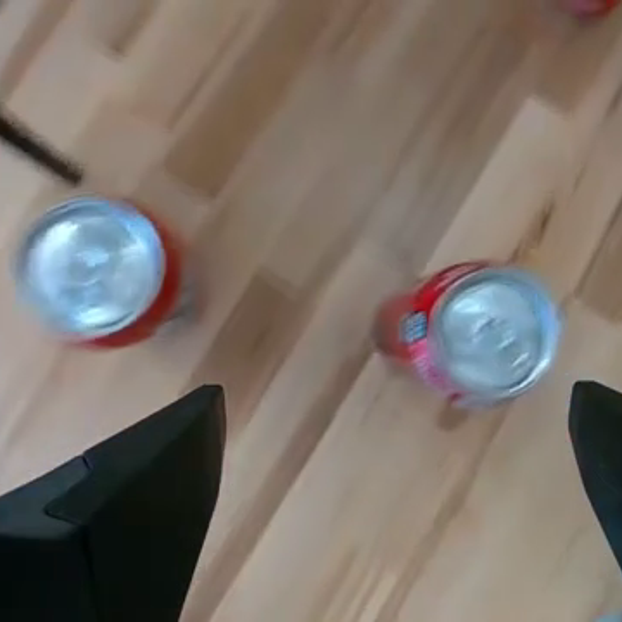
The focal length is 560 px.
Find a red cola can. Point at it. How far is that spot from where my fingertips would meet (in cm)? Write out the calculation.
Where the fingertips would meet: pixel (400, 413), depth ~ 11.0 cm
Red cola can: pixel (469, 329), depth ~ 23.4 cm
Ahead = object depth - fingertip depth = 23.4 - 11.0 = 12.4 cm
Right of the fingertips ~ 4.0 cm
Down from the fingertips ~ -1.3 cm
Total distance = sqrt(ahead**2 + right**2 + down**2) = sqrt(12.4**2 + 4.0**2 + (-1.3)**2) = 13.1 cm
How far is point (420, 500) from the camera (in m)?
0.35
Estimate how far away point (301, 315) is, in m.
0.35
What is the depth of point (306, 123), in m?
0.35
